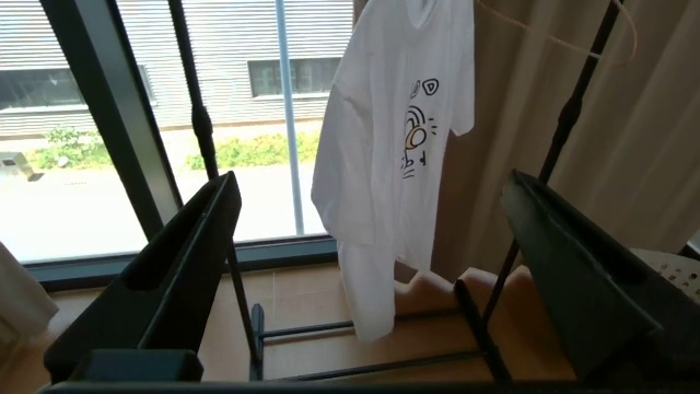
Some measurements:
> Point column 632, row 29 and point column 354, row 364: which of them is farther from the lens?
Point column 354, row 364 lies farther out.
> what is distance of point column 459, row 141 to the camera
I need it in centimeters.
It's roughly 102.4 cm from the lens.
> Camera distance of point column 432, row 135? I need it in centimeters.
77.3 cm from the camera.
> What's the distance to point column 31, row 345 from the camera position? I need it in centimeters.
Its depth is about 114.2 cm.
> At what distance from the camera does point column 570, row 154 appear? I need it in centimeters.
Its depth is about 107.6 cm.
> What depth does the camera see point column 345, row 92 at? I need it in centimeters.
The camera is 44.5 cm from point column 345, row 92.
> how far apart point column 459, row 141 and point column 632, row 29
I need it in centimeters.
Somewhere around 46.3 cm.
